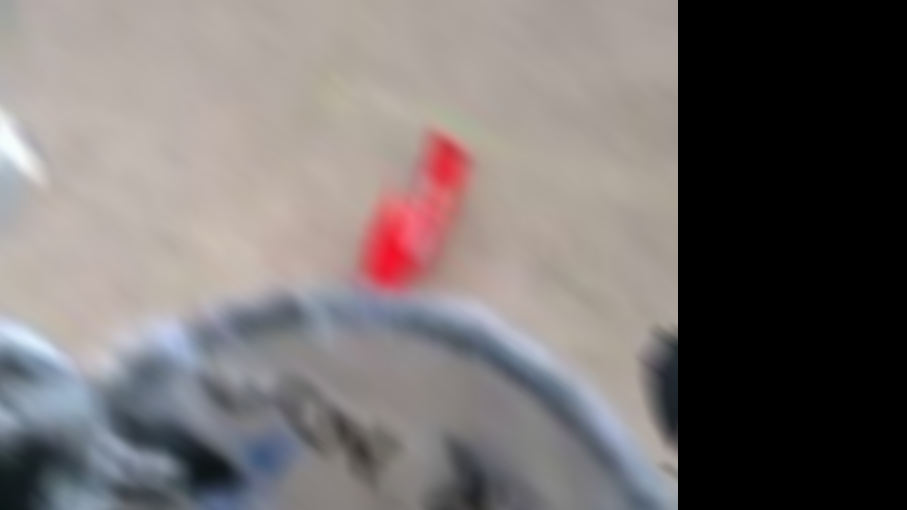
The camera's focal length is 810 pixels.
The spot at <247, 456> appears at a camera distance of 321 mm.
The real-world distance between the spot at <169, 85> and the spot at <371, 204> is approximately 343 mm.
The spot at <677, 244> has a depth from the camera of 912 mm.
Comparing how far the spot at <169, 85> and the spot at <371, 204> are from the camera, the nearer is the spot at <371, 204>.
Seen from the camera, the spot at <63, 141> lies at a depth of 1063 mm.
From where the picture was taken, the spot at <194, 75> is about 1142 mm away.
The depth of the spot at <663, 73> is 1103 mm.
